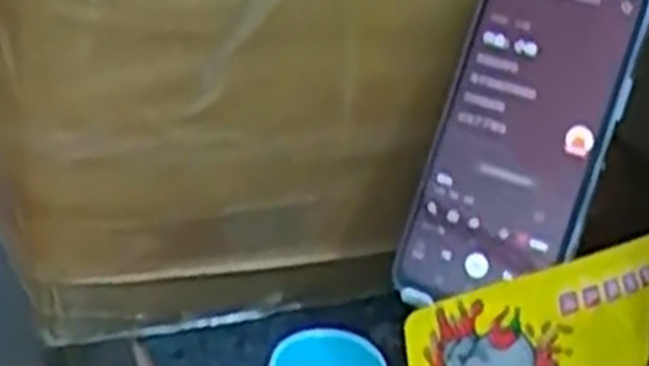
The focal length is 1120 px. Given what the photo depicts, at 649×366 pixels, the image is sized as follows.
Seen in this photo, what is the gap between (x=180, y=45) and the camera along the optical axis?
491mm

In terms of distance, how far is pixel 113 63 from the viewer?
497mm

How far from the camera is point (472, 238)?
495 mm

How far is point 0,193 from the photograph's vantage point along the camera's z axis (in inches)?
23.58

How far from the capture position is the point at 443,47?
0.522 meters

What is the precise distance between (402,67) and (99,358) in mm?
403

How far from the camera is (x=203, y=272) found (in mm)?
566

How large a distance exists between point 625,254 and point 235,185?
0.183 meters

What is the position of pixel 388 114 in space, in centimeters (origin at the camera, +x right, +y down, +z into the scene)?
(3.0, -3.3, 53.3)

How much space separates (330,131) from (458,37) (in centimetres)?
7.4

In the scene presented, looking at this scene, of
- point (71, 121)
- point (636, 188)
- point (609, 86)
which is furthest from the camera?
point (636, 188)

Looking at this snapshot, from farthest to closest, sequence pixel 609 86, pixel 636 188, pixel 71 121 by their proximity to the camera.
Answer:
1. pixel 636 188
2. pixel 71 121
3. pixel 609 86

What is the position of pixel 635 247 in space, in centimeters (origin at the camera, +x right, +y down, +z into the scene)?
(13.9, 2.9, 49.8)

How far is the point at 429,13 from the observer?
0.513m

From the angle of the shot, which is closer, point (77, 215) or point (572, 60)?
point (572, 60)

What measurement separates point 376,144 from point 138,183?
0.374ft

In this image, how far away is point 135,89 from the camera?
50.6 centimetres

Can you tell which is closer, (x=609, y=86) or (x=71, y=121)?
(x=609, y=86)

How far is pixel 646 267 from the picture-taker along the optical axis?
0.500 m

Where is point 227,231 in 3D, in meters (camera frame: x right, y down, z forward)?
(-0.048, 0.024, 0.554)

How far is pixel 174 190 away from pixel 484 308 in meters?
0.162

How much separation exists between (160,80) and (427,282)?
0.149 meters
